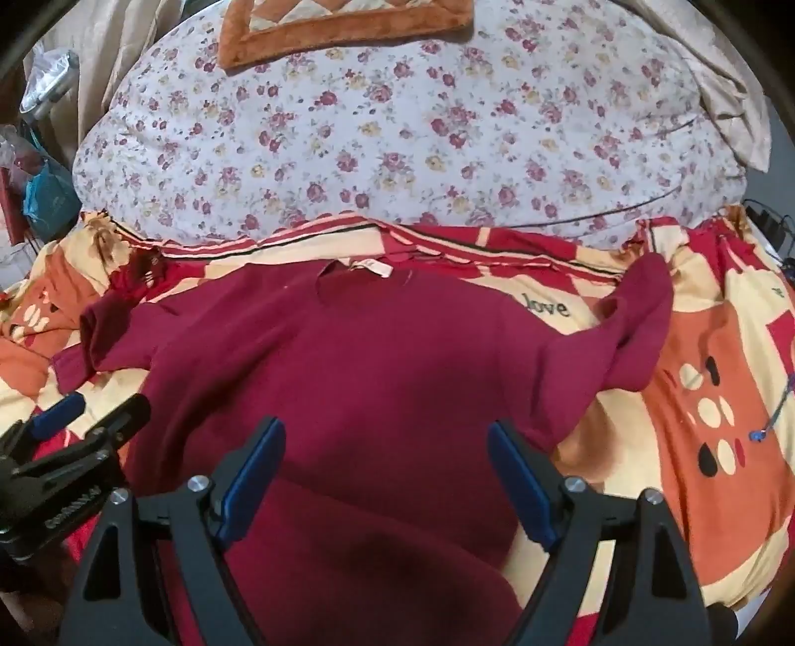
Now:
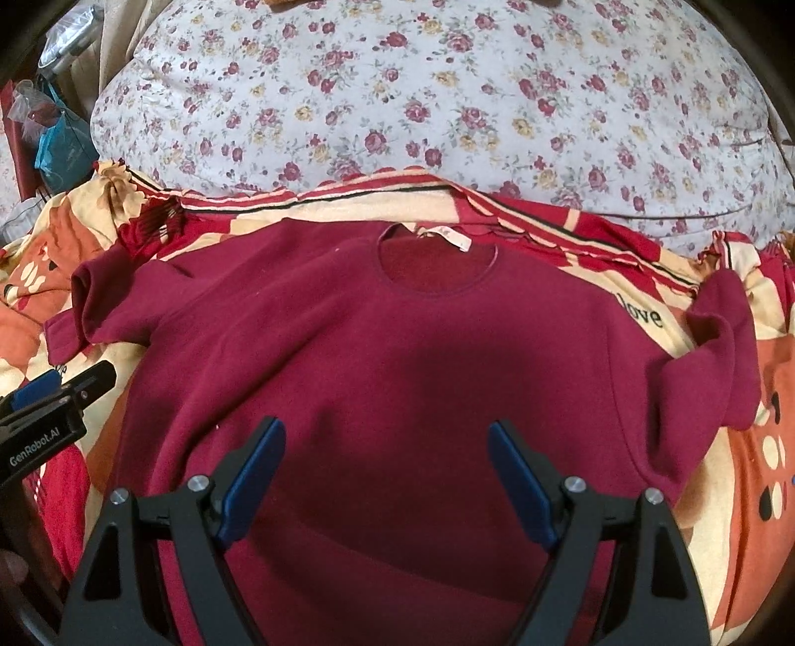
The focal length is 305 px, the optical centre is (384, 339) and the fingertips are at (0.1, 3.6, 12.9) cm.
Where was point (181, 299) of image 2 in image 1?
[171, 333]
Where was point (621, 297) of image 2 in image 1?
[525, 296]
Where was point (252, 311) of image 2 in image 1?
[225, 338]
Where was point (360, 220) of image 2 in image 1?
[305, 260]
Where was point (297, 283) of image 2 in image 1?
[258, 315]
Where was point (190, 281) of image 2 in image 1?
[176, 318]
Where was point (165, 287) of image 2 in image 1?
[157, 324]
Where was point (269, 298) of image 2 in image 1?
[238, 327]
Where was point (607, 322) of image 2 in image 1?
[499, 319]
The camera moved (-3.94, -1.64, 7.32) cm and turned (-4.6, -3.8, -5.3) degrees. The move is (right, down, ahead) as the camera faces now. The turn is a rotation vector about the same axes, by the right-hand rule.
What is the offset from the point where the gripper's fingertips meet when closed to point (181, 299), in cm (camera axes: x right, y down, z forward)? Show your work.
In image 1: (171, 333)
Lens distortion: too large to triangulate
Estimated depth ≈ 20.5 cm
Right of the camera ≈ -16.4 cm
Down from the camera ≈ -3.2 cm
From the fingertips = (right, down, depth) - fingertips = (-16.4, -3.2, 20.5) - (0.1, 3.6, 12.9) = (-16.5, -6.8, 7.6) cm
Would closing now pinch that exact spot? no
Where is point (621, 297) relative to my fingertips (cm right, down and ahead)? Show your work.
In image 1: (525, 296)
Lens distortion: too large to triangulate
Estimated depth ≈ 21.7 cm
Right of the camera ≈ 21.9 cm
Down from the camera ≈ -3.9 cm
From the fingertips = (right, down, depth) - fingertips = (21.9, -3.9, 21.7) - (0.1, 3.6, 12.9) = (21.8, -7.5, 8.8) cm
Would closing now pinch that exact spot? no
